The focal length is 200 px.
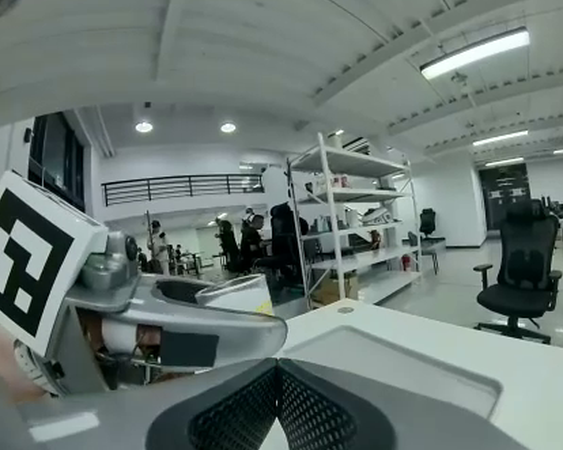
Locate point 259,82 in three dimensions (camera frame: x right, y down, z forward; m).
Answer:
(-0.251, -1.628, 2.181)

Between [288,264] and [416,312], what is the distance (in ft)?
5.03

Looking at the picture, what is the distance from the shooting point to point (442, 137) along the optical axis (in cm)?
390.0

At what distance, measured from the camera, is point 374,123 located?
3.36m

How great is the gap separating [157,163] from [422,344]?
317.29 inches

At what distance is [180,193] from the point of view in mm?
6986

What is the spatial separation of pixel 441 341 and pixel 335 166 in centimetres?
232.9

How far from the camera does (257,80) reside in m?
2.15

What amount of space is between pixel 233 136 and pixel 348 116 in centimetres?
506.4

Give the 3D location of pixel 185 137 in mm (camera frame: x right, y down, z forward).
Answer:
(-3108, -2947, 6412)

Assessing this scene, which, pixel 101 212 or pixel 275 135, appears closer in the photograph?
pixel 101 212

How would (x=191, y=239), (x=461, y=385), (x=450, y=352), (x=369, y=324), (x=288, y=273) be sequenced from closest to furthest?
(x=461, y=385) → (x=450, y=352) → (x=369, y=324) → (x=288, y=273) → (x=191, y=239)

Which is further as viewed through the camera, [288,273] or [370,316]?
[288,273]

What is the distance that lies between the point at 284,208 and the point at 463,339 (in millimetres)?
2414

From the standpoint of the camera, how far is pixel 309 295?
7.084 feet

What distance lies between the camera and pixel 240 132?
7072 mm

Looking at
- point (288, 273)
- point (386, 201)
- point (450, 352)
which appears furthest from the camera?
point (386, 201)

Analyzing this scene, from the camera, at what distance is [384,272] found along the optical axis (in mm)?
3055

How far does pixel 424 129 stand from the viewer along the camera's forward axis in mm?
3601

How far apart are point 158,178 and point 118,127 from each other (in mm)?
2097

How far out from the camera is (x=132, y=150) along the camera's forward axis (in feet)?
20.23

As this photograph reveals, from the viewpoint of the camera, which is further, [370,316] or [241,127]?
[241,127]

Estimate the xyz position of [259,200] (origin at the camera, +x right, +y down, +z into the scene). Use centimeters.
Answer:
(-91.7, -101.6, 852.6)
